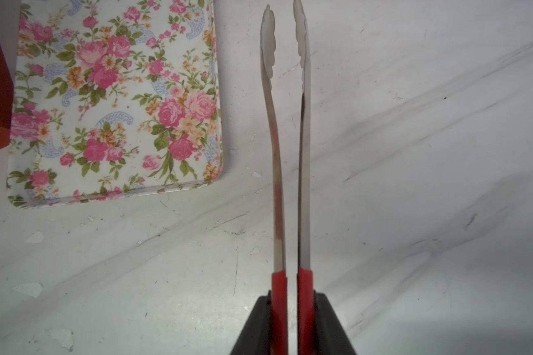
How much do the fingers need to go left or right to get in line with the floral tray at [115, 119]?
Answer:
Left: 194 millimeters.
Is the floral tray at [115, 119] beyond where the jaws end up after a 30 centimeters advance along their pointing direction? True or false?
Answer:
False.
